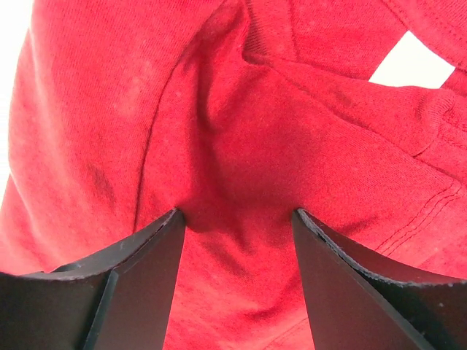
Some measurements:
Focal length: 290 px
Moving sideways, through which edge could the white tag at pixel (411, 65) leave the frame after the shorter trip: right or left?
right
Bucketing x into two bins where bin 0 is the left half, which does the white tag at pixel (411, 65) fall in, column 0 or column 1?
column 1
